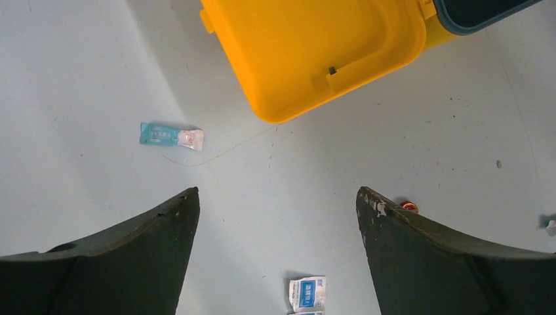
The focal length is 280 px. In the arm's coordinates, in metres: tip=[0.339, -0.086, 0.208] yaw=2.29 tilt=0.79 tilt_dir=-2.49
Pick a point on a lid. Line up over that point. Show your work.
Lid: pixel (309, 48)
Where the gripper would land: (267, 161)
Error right in the image ≈ 0.037 m
Error up in the image ≈ 0.111 m
Image right, in the arm's axes = (cos(yaw), sin(yaw)) = (cos(2.29), sin(2.29)) = (-0.659, 0.752)
Image up, in the arm's axes = (-sin(yaw), cos(yaw)) = (-0.752, -0.659)
Move = error right × image right + error up × image up = 0.037 × (-0.659, 0.752) + 0.111 × (-0.752, -0.659) = (-0.108, -0.045) m
Target = tip + move = (0.339, -0.086) + (-0.108, -0.045) = (0.231, -0.131) m
Length of the move = √((-0.108)² + (-0.045)²) = 0.117 m
Lined up already (within 0.02 m)? 0.117 ≥ 0.02, so no
